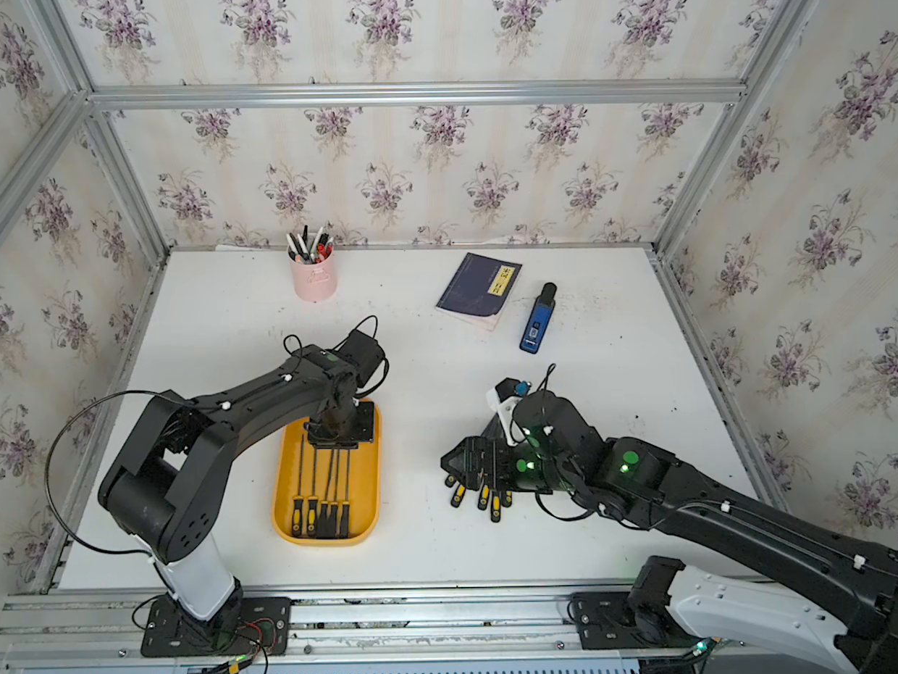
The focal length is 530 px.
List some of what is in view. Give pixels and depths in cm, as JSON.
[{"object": "blue black handheld device", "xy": [539, 319], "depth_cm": 106.0}, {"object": "aluminium front rail frame", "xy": [432, 662], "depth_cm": 72.0}, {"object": "dark blue notebook", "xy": [477, 293], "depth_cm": 113.1}, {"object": "pink pen cup", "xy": [321, 280], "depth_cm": 106.9}]
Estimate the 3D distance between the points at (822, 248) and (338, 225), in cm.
90.2
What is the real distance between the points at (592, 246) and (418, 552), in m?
0.82
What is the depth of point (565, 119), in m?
1.04
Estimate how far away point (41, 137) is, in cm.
84.2
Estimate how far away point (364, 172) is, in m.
1.13
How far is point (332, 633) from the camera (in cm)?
75.3
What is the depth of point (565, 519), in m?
0.63
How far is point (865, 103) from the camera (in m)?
0.76
